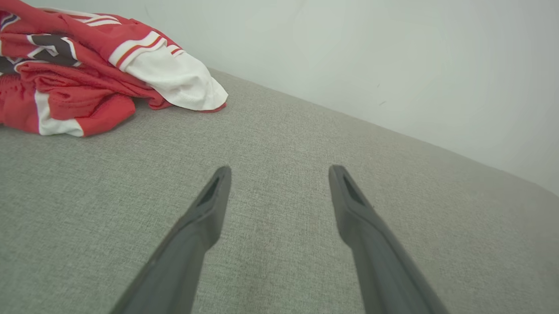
nearer the camera? the surface at [189, 276] or the surface at [506, 303]
Tell me briefly.
Answer:
The surface at [189, 276], by the look of it.
What's the distance to the surface at [548, 245] from the camera position? No need to be exact. Tell me briefly.
Answer:
Roughly 31 cm from the viewpoint.
Give the depth of the surface at [44, 306] relative to the camera. No need to be exact. Tell me briefly.
Answer:
The camera is 13 cm from the surface at [44, 306].
Tell me the distance between the camera and the surface at [429, 72]. No need to be exact. Tell me briefly.
Answer:
That's 56 cm.
What's the depth to the surface at [449, 272]? No need to be exact. Tell me briefly.
Answer:
It's roughly 22 cm from the lens.
